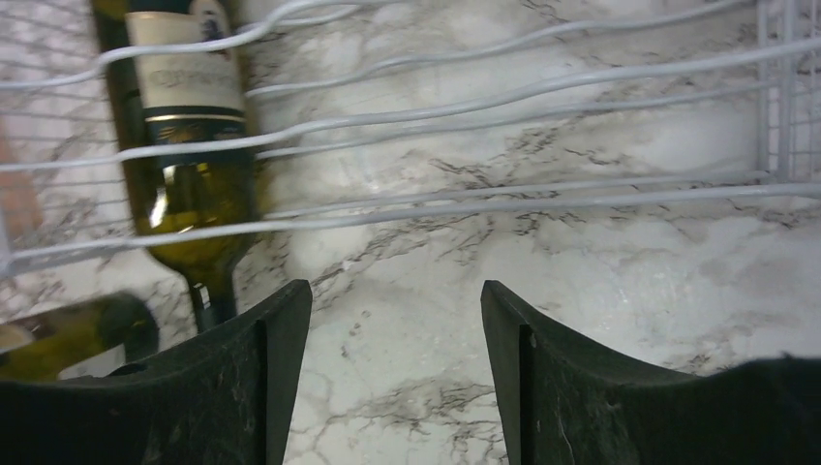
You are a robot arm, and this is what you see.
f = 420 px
### What distance is the bottle at <175, 92> from the robot's fingertips?
Approximately 177 millimetres

### How far forward must the end effector still travel before its fingertips draw even with the rack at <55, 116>?
Approximately 229 millimetres

### What direction, left or right, puts the gripper in line with the rack?
Left

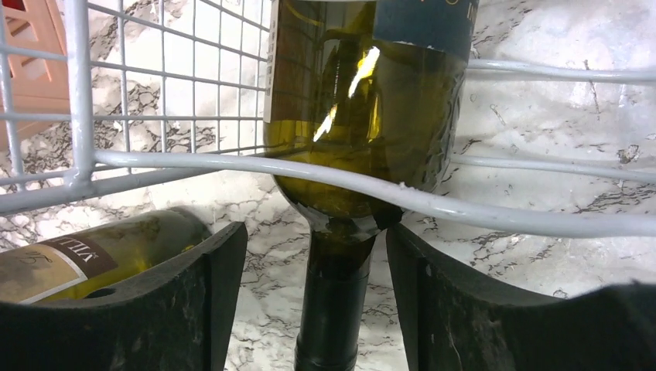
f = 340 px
### What distance is the bottle at <60, 268> from the robot's fingertips?
Approximately 114 millimetres

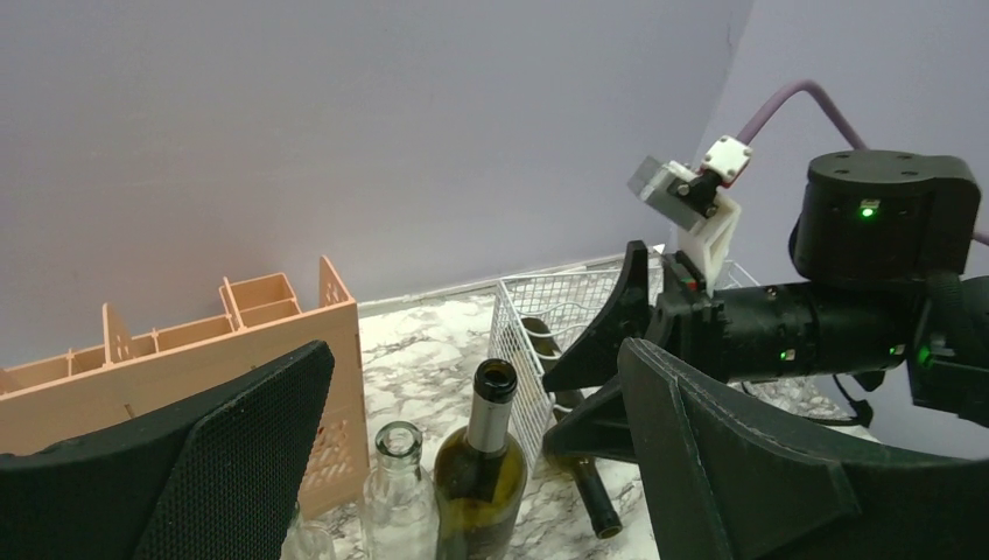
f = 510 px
### What distance is the wine bottle at <595, 506> from the robot's fingertips?
Approximately 437 millimetres

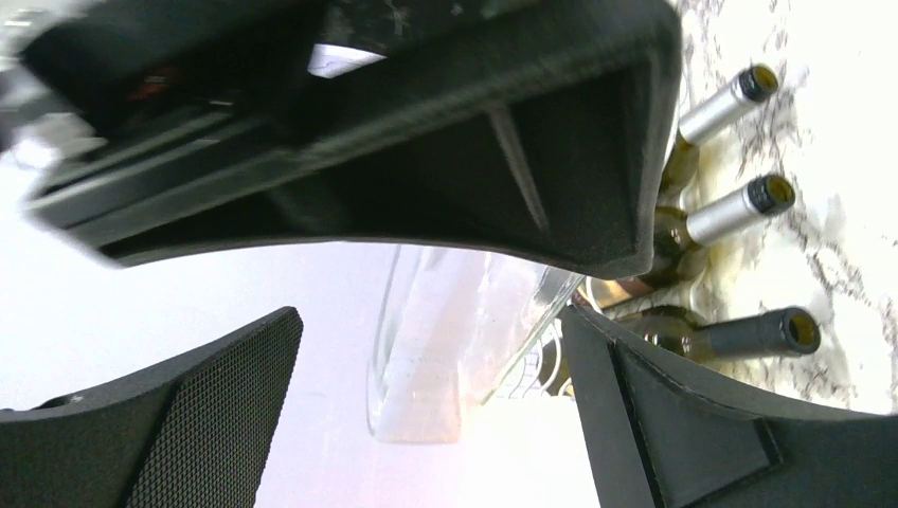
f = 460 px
### What distance is the wine bottle at <780, 332> from the robot's fingertips?
Approximately 232 millimetres

